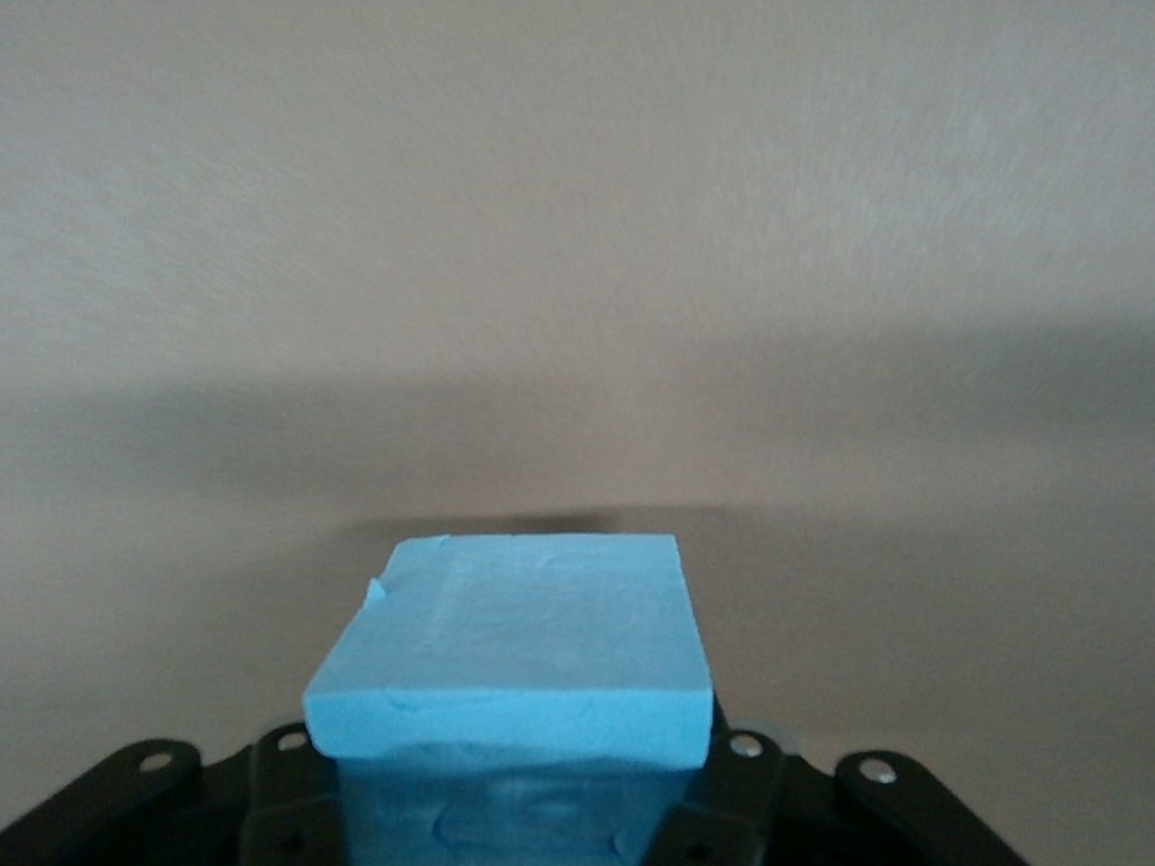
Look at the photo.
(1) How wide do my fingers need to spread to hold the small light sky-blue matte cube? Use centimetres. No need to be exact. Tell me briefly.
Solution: It's about 6 cm across.
